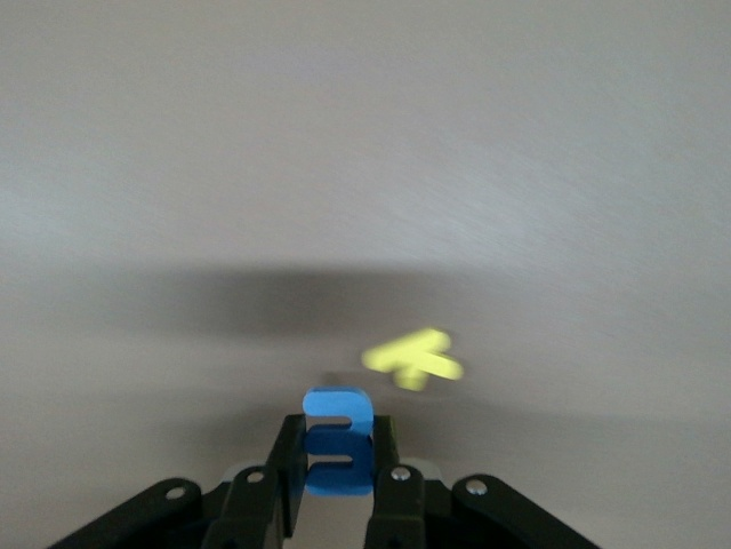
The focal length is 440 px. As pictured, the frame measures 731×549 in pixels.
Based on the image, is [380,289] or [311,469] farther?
[380,289]

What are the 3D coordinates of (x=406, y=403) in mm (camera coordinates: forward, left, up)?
(182, -16, -52)

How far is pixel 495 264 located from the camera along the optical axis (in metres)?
0.177

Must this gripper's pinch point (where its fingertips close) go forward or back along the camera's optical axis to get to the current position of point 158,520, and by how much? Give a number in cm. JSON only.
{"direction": "back", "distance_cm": 6.5}

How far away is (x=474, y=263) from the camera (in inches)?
6.99

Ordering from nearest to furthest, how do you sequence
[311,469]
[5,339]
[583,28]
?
[311,469]
[583,28]
[5,339]

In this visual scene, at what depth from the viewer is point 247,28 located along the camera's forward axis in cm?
17.9

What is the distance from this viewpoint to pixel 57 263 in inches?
7.41

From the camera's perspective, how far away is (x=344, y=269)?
0.593 feet

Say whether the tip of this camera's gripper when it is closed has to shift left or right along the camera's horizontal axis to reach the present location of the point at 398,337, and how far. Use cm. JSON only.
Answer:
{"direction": "right", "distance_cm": 2.3}

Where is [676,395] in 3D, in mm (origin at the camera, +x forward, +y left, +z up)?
(175, -123, -47)

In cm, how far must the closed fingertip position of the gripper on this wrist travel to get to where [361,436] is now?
1.9

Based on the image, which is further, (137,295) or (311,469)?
(137,295)

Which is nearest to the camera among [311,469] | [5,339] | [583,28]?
[311,469]

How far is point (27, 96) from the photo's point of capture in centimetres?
18.6

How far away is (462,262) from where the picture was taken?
0.178 m

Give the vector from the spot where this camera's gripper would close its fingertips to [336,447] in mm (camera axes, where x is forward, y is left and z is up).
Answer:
(-16, 0, 2)

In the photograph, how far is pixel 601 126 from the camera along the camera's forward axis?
0.172 m

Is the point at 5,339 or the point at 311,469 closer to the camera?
the point at 311,469

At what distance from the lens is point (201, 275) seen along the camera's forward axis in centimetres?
18.5

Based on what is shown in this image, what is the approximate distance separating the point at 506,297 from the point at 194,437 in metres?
0.143

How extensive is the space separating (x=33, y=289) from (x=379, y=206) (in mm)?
154

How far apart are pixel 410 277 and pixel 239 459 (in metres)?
0.106

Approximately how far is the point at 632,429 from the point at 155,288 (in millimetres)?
204

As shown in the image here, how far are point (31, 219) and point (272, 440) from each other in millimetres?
140

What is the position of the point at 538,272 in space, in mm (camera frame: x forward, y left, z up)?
(176, -68, 1)

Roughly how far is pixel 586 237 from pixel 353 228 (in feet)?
0.304
